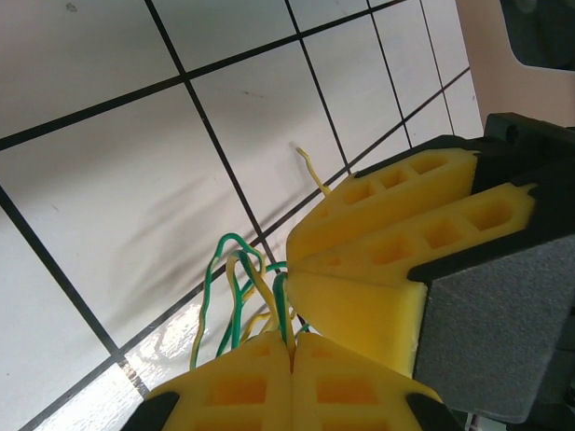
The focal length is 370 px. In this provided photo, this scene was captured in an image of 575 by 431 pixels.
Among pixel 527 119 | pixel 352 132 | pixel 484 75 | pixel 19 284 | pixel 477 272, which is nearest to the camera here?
pixel 477 272

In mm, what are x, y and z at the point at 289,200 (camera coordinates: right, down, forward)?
(1, -10, 244)

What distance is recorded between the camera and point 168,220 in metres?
0.186

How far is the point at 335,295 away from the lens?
0.092 meters

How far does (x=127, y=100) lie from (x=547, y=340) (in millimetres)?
182

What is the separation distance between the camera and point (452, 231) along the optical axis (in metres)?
0.088

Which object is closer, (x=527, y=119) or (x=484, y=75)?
(x=527, y=119)

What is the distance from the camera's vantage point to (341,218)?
0.352ft

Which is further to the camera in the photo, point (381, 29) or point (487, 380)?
point (381, 29)

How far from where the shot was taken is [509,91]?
49.4 cm

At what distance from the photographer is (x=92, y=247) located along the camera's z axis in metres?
0.162

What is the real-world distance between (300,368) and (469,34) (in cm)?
53.3

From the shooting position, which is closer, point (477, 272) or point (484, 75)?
point (477, 272)

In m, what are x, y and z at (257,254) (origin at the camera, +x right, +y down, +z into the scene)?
(-0.018, 0.023, 0.222)

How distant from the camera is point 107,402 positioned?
164mm

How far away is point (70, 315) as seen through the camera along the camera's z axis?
0.155 m

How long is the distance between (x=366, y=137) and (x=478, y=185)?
20.4cm

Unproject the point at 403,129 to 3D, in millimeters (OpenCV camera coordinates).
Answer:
(108, -81, 345)

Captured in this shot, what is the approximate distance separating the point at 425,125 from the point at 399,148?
0.199 ft

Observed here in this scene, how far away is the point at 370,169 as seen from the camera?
0.129 meters

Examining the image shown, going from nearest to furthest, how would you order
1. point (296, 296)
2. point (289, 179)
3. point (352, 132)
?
1. point (296, 296)
2. point (289, 179)
3. point (352, 132)

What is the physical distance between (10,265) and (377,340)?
0.460ft

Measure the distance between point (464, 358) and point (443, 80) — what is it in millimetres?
392
